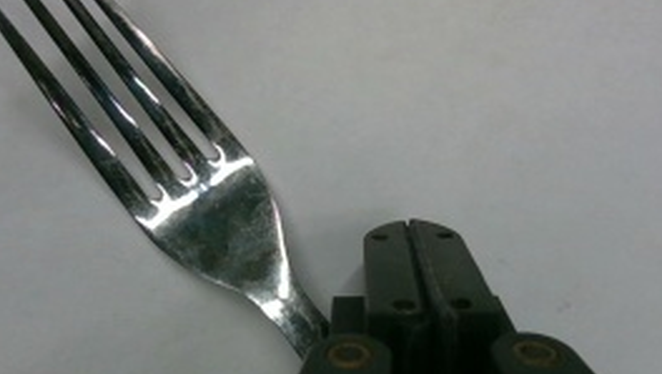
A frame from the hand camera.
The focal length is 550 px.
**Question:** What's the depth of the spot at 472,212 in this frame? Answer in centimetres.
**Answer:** 11.6

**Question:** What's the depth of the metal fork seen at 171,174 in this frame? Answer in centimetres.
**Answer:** 10.6

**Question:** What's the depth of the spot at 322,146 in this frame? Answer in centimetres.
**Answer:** 11.4

